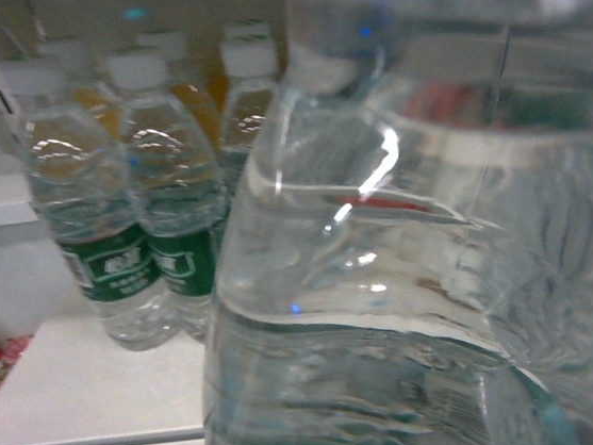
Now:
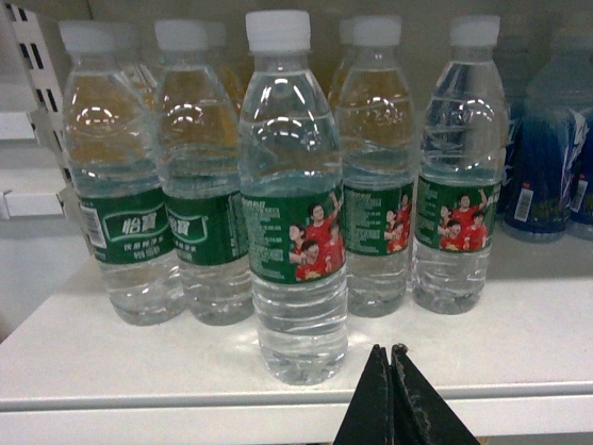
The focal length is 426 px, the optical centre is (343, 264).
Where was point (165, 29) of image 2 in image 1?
[120, 66]
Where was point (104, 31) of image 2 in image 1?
[53, 68]
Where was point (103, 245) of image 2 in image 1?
[89, 285]
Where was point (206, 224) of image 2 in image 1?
[191, 259]
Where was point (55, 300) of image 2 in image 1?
[49, 327]
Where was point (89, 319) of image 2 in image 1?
[87, 347]
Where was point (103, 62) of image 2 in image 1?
[58, 101]
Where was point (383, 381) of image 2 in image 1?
on the gripper
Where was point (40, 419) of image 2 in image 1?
out of view
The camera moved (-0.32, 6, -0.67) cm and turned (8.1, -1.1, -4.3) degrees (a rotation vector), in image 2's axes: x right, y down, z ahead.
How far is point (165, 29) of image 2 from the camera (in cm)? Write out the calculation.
Match in image 1: (120, 66)
Lens distortion: small
Corrected for the turn = (120, 66) rotated by (-8.1, 1.1, 4.3) degrees = (154, 122)
Parallax in y = 122 - 29 = 93 px
Pixels from centre = 122 - 264 = -142 px
Depth = (focal length * move down - pixels from centre * move ahead) / parallax = (426 * 6 - (-142) * (-0.67)) / 93 = (2556 - 95.14) / 93 = 2460.86 / 93 = 26.5 cm
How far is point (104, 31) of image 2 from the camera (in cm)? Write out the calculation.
Match in image 1: (53, 68)
Lens distortion: small
Corrected for the turn = (53, 68) rotated by (-8.1, 1.1, 4.3) degrees = (92, 120)
Parallax in y = 120 - 31 = 89 px
Pixels from centre = 120 - 264 = -144 px
Depth = (focal length * move down - pixels from centre * move ahead) / parallax = (426 * 6 - (-144) * (-0.67)) / 89 = (2556 - 96.48) / 89 = 2459.52 / 89 = 27.6 cm
